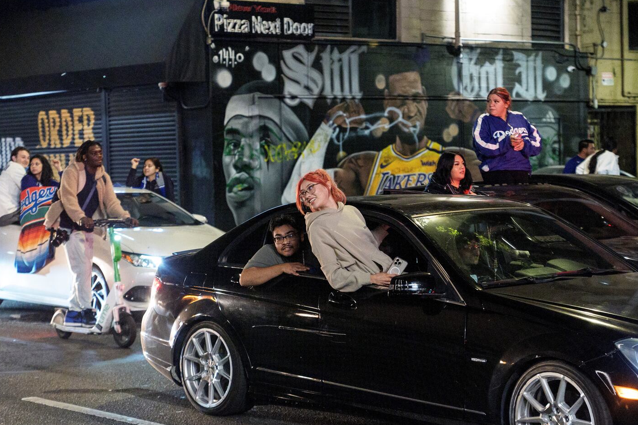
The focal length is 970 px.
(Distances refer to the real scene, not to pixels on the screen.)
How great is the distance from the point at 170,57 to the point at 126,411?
1035cm

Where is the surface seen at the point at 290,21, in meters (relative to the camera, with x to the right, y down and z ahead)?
(-0.50, -3.36, 17.04)

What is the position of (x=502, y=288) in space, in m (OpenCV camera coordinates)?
(0.98, 0.41, 5.18)

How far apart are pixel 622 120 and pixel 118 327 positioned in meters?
15.3

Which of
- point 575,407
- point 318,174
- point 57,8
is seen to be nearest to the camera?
point 575,407

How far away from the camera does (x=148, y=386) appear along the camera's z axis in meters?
7.53

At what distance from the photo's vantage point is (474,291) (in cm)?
513

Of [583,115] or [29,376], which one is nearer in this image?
[29,376]

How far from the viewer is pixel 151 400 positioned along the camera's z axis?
7035 mm

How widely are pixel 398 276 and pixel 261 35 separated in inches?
482

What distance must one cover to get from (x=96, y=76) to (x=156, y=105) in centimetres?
117

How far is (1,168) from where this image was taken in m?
21.0

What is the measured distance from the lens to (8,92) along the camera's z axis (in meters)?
19.4

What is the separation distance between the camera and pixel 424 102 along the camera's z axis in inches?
741

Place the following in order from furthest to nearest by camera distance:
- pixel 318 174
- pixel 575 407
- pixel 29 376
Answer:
1. pixel 29 376
2. pixel 318 174
3. pixel 575 407

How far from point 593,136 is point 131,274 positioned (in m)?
13.8

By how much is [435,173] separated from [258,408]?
9.47 feet

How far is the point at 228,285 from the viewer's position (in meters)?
6.37

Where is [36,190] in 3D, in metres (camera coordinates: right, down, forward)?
(-3.19, -0.24, 10.92)

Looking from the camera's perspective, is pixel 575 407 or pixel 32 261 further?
pixel 32 261

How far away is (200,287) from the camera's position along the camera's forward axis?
655 cm

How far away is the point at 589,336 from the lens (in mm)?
4585

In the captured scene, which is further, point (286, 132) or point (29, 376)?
point (286, 132)
